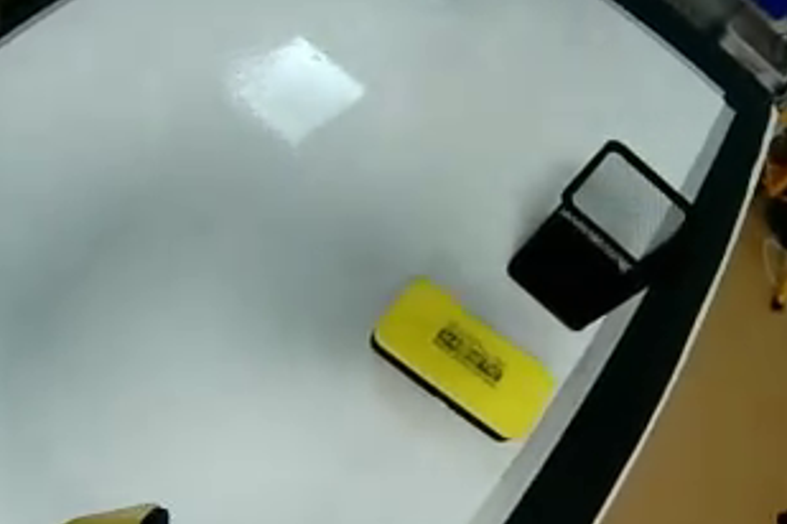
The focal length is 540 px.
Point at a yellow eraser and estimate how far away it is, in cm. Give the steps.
Position in the image: (452, 352)
Opposite edges: (390, 305), (539, 417)
Size in pixels = √((539 − 390)² + (417 − 305)²) = 186 px
Real size ≈ 11.1 cm
Depth = focal length × real size ÷ size in pixels = 540 × 11.1 ÷ 186 = 32.2 cm
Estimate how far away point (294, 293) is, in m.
0.323
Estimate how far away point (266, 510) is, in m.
0.266
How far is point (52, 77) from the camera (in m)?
0.319
